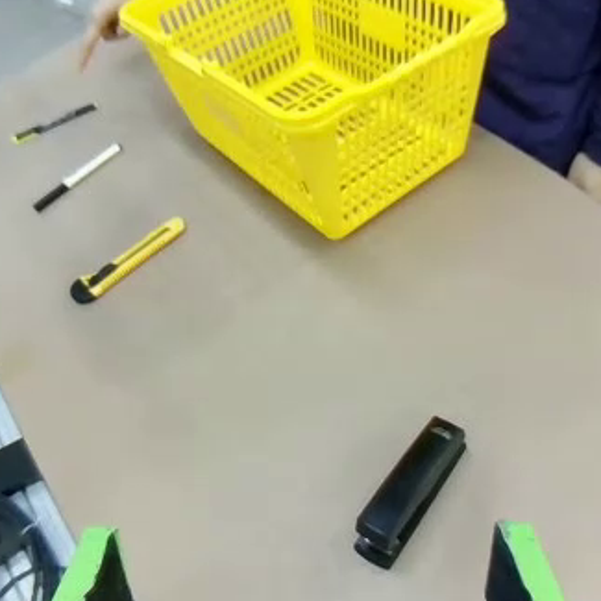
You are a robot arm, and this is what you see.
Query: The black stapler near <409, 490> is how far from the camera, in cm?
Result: It's about 46.9 centimeters away.
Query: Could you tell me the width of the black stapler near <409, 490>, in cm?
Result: 3.8 centimeters wide.
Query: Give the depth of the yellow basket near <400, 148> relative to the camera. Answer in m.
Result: 0.608 meters, roughly.
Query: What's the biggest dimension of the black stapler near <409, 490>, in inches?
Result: close to 4.7 inches
